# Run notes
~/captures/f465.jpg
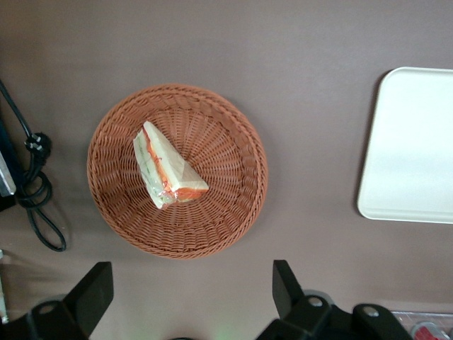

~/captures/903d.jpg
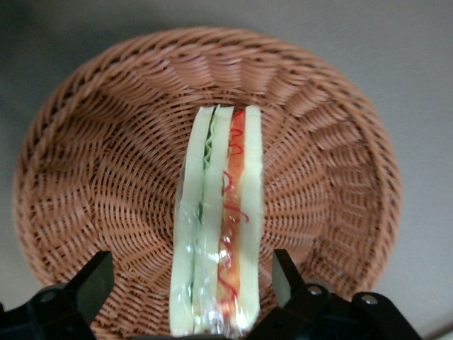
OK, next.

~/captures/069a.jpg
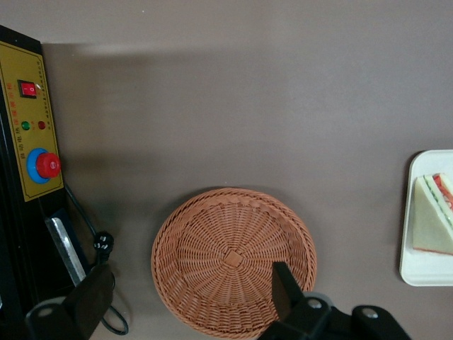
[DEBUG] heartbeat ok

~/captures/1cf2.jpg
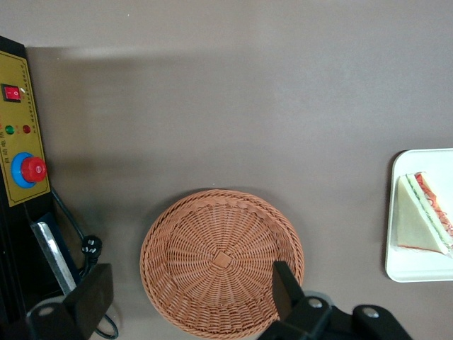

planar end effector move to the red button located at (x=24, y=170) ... 307 millimetres left, then 13 millimetres up.
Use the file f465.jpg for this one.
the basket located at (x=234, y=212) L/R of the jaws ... Right.
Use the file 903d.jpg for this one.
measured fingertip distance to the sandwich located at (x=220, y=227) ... 23 millimetres.
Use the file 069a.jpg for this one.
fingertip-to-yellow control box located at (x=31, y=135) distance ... 412 millimetres.
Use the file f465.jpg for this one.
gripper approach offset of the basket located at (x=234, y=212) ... 317 millimetres.
